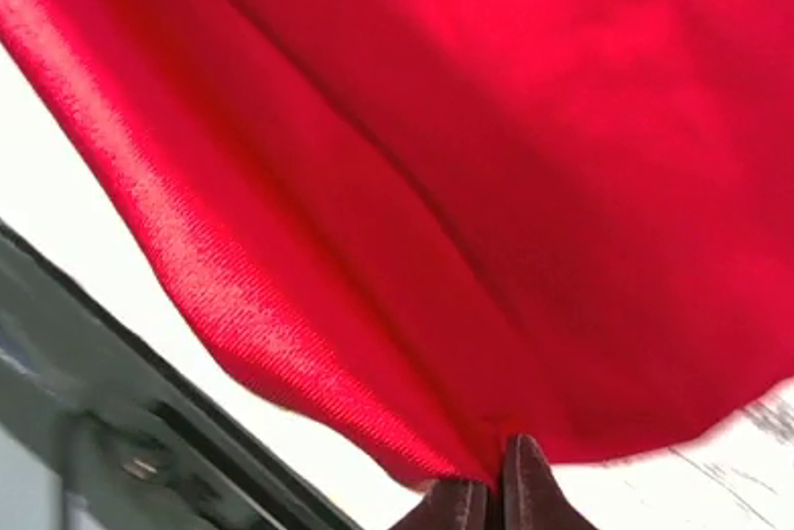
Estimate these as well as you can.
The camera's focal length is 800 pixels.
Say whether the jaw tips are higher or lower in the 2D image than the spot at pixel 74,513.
Higher
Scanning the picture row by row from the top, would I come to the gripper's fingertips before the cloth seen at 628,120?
No
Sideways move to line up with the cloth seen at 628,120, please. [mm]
Right by 34 millimetres
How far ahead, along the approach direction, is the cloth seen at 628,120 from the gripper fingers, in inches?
4.2 inches
